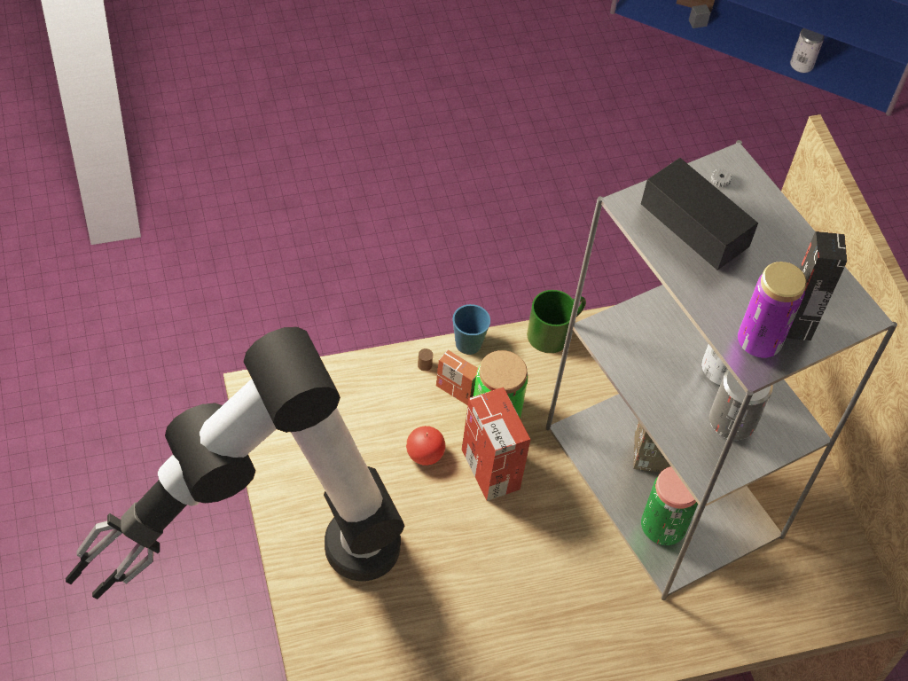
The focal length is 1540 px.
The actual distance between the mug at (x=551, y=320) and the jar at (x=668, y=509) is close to 0.50 metres.
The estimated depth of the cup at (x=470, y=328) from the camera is 2.80 metres.
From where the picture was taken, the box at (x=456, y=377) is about 2.68 metres away.
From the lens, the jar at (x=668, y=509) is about 2.49 metres away.
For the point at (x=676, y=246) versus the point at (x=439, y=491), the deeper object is the point at (x=439, y=491).
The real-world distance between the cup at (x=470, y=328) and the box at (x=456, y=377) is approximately 0.15 metres.
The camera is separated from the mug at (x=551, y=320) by 2.84 metres.
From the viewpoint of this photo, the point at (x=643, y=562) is 2.57 metres away.
